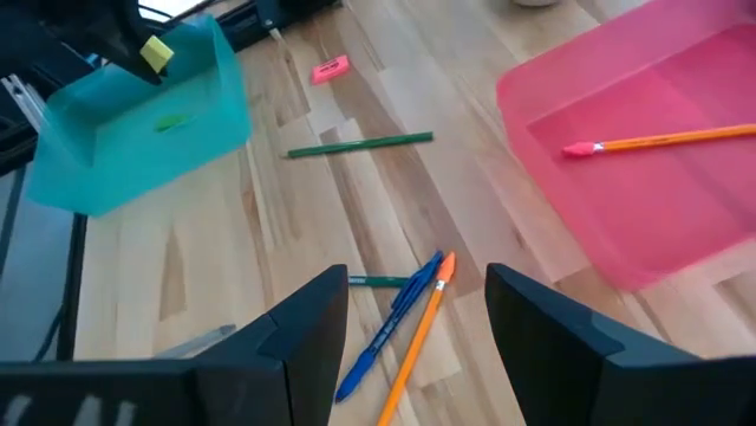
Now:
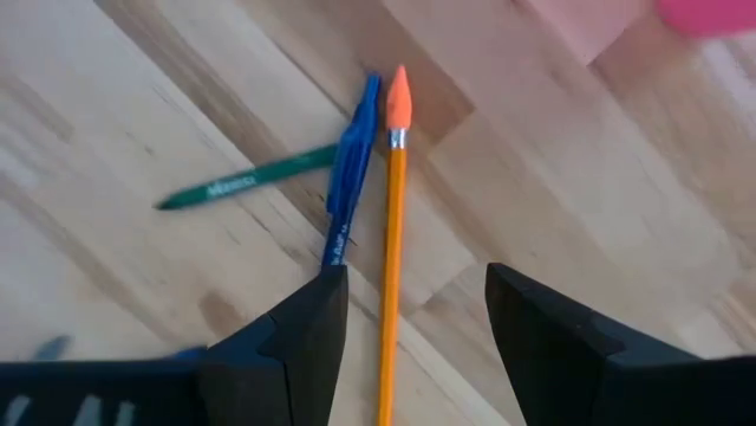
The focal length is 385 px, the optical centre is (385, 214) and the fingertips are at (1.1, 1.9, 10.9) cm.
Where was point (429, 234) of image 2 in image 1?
[439, 344]
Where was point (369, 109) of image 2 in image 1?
[431, 266]
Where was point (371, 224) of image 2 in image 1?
[410, 326]
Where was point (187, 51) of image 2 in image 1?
[363, 219]
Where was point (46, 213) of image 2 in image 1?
[267, 264]
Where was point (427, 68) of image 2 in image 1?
[467, 258]
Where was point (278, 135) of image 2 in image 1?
[384, 266]
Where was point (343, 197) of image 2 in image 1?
[401, 302]
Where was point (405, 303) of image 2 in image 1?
[411, 382]
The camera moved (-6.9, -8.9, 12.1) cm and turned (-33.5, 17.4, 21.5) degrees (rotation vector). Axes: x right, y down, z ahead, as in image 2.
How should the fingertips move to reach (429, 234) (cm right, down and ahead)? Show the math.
In image 1: (439, 344)
Lens distortion: small
Without the rotation = (439, 344) rotated by (33.5, -17.4, -21.5) degrees = (321, 109)
Shift in y = 109 - 234 = -125 px
Pixels from centre = 109 - 214 = -105 px
Depth = (focal length * move down - pixels from centre * move ahead) / shift = (385 * (-8.9) - (-105) * 12.1) / (-125) = (-3426.5 - (-1270.5)) / (-125) = -2156 / (-125) = 17.2 cm
Right of the camera = (x - centre x) * depth / focal length = (429 - 385) * 17.2 / 385 = 2.0 cm
Down from the camera = (y - centre y) * depth / focal length = (234 - 214) * 17.2 / 385 = 0.9 cm
Offset = (right, down, depth) - fingertips = (2.0, 0.9, 17.2) - (1.1, 1.9, 10.9) = (0.9, -1.0, 6.3) cm
Would closing now pinch that exact spot? no
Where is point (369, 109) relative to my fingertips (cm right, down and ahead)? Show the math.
In image 1: (431, 266)
Lens distortion: small
Without the rotation = (431, 266) rotated by (33.5, -17.4, -21.5) degrees = (282, 32)
Shift in x = 282 - 369 = -87 px
Pixels from centre = 282 - 385 = -103 px
Depth = (focal length * move right - pixels from centre * move ahead) / shift = (385 * (-6.9) - (-103) * 12.1) / (-87) = (-2656.5 - (-1246.3)) / (-87) = -1410.2 / (-87) = 16.2 cm
Right of the camera = (x - centre x) * depth / focal length = (369 - 385) * 16.2 / 385 = -0.7 cm
Down from the camera = (y - centre y) * depth / focal length = (109 - 214) * 16.2 / 385 = -4.4 cm
Offset = (right, down, depth) - fingertips = (-0.7, -4.4, 16.2) - (1.1, 1.9, 10.9) = (-1.8, -6.3, 5.3) cm
Would closing now pinch that exact spot? no
